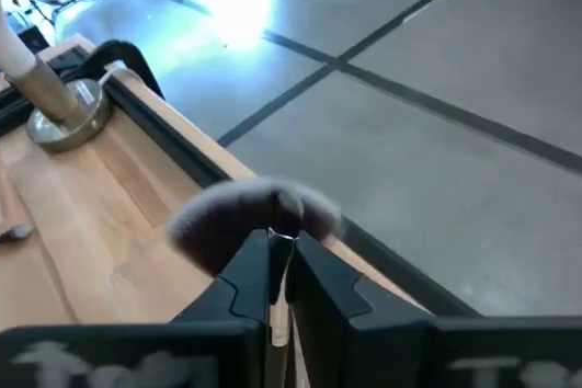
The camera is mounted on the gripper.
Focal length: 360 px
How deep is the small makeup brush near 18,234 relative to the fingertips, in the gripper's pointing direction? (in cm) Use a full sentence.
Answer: The small makeup brush near 18,234 lies ahead of the gripper tips, along the gripper axis, by 18.3 cm.
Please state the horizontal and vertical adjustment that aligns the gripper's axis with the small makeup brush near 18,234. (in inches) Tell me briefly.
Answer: Shift 8.6 in left and 3.6 in down.
